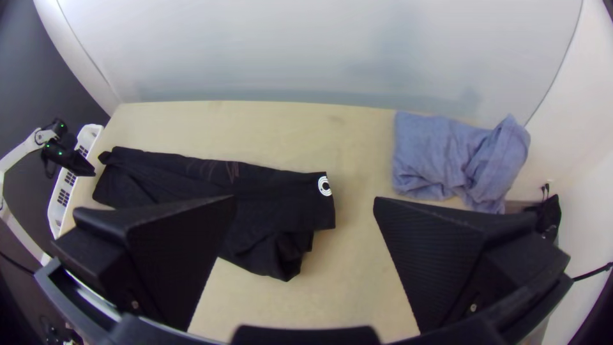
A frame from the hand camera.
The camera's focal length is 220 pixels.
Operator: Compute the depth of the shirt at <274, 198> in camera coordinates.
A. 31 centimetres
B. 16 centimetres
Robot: A
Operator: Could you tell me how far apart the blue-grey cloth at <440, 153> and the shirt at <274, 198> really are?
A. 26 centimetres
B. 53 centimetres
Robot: A
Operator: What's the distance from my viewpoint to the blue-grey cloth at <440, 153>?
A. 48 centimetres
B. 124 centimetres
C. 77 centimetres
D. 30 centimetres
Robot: D
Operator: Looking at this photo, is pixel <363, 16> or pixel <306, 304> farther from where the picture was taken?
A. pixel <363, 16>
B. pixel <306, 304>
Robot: A
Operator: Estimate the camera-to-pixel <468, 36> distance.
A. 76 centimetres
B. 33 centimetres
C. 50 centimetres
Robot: B
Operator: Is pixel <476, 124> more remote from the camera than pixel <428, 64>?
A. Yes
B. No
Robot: A
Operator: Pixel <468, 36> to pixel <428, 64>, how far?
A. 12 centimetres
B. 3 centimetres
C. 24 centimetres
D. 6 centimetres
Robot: A
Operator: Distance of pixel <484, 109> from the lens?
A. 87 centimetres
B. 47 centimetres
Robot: B
